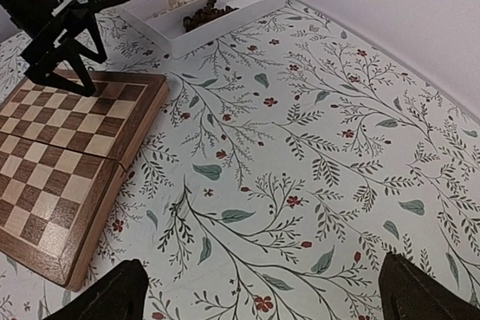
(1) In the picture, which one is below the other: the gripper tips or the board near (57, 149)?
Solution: the gripper tips
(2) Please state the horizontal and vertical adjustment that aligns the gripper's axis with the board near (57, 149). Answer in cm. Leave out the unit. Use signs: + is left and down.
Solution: (24.2, 6.6)
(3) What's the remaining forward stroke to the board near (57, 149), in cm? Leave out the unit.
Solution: 19.8
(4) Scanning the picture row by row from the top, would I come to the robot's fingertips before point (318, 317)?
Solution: yes
